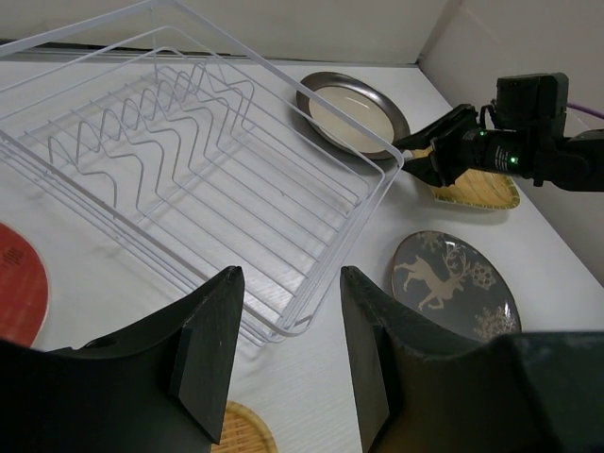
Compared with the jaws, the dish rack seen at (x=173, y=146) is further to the left in the image.
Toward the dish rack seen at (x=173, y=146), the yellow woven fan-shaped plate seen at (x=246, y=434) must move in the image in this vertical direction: up.
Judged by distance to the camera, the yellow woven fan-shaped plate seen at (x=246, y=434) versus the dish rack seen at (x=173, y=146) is closer.
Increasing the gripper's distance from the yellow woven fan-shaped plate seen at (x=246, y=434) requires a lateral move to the right.
